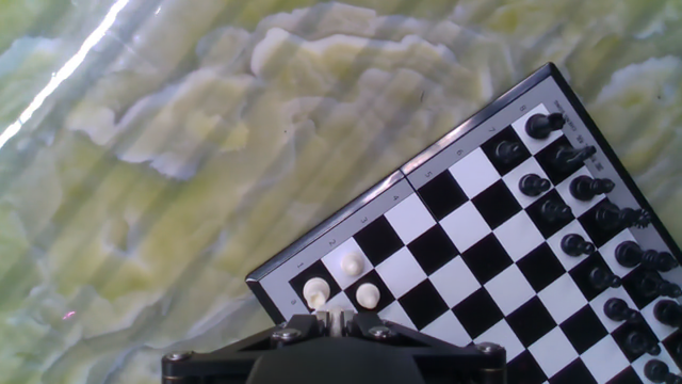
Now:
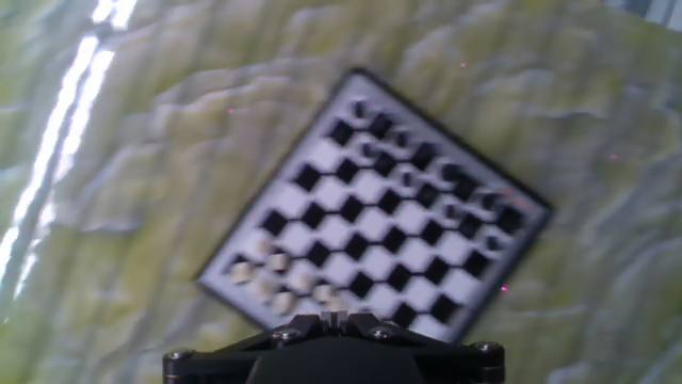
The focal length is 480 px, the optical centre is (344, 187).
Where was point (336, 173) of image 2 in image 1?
[478, 199]
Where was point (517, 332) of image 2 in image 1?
out of view
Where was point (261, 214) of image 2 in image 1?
[362, 221]
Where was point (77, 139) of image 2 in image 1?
[152, 36]
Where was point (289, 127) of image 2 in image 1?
[431, 117]
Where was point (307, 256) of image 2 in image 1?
[403, 295]
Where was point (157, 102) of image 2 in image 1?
[268, 24]
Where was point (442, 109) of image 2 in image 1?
[640, 164]
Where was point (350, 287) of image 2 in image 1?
hidden
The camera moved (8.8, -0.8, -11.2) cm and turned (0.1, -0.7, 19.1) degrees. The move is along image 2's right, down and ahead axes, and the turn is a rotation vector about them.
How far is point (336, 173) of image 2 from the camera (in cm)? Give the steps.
Same point in image 1: (478, 199)
Lens distortion: small
With the camera's turn undone = (478, 199) rotated by (-0.1, 0.7, -19.1) degrees = (481, 154)
Parallax in x = 481 − 336 = 145 px
Pixels from centre = 481 − 344 = 137 px
Depth = (focal length × move right − pixels from centre × move ahead) / parallax = (480 × 8.8 − 137 × (-11.2)) / 145 = (4224 − (-1534.4)) / 145 = 5758.4 / 145 = 39.7 cm
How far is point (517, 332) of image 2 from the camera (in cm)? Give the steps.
Same point in image 1: out of view, so can't triangulate
Depth ≈ 42.1 cm
